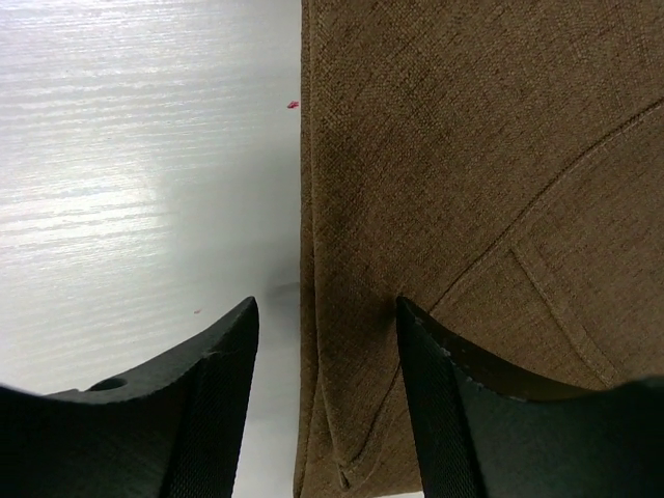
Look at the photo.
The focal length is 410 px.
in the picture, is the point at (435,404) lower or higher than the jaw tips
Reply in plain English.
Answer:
In the picture, the point at (435,404) appears lower than the jaw tips.
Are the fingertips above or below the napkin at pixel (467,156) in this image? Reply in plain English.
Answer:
The fingertips appear below the napkin at pixel (467,156) in the image.
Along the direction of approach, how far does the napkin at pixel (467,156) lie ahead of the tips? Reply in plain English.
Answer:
Moving straight along its axis, the tool tip reaches the level of the napkin at pixel (467,156) after 4.0cm.
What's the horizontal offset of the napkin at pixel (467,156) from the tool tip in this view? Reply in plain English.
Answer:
Relative to the jaws, the side-to-side position of the napkin at pixel (467,156) is 5.2cm to the right.
